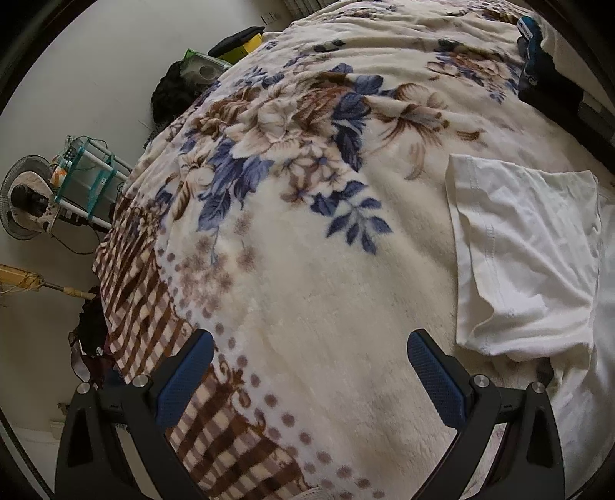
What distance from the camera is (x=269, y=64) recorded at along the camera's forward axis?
0.332 metres

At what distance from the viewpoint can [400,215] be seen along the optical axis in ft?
0.536

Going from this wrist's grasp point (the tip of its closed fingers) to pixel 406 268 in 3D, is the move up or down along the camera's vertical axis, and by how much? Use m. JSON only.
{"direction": "up", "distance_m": 0.029}

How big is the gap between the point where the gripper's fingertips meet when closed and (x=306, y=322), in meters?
0.035

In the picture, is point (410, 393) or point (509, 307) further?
point (410, 393)

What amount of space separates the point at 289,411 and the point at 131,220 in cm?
39.6

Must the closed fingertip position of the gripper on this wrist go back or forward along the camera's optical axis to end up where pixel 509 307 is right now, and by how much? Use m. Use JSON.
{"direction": "back", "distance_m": 0.029}

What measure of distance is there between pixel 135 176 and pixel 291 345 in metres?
0.498

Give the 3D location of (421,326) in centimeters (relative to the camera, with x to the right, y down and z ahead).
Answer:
(7.2, 4.3, 13.7)

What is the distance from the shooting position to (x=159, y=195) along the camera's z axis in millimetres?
299

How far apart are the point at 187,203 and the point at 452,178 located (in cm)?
28.2

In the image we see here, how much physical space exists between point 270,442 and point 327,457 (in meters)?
0.047

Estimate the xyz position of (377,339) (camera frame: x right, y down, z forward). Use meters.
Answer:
(0.043, 0.052, 0.144)

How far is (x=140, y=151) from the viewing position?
93.3 cm

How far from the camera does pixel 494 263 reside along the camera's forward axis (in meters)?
0.123

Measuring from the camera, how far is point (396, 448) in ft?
0.384

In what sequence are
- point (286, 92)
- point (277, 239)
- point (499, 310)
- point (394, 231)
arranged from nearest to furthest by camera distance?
point (499, 310)
point (394, 231)
point (277, 239)
point (286, 92)

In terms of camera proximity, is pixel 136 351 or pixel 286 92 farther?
pixel 286 92

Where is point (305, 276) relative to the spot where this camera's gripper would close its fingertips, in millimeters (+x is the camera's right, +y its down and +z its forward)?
(-4, -23, 44)

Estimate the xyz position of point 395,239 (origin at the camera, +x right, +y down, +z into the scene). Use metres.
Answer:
(0.060, -0.015, 0.160)

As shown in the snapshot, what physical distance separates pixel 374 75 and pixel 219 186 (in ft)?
0.780

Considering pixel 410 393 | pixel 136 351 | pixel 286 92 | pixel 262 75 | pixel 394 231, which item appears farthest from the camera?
pixel 262 75

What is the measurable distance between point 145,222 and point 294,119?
0.872 feet

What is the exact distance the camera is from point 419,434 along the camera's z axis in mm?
115

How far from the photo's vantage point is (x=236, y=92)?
1.086 feet

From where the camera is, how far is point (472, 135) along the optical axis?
0.156 m

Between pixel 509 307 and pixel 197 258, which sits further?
pixel 197 258
